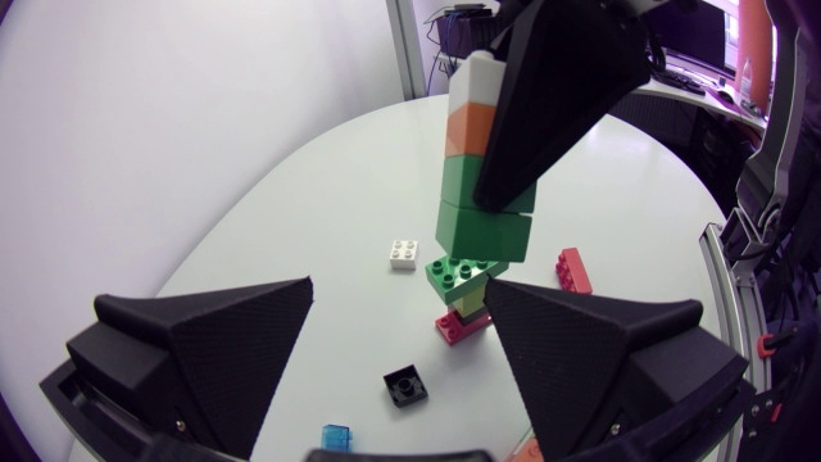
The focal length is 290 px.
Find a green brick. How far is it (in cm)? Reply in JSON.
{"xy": [480, 235], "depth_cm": 10.3}
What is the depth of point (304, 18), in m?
0.653
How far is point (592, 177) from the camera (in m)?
0.419
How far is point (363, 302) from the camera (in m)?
0.332
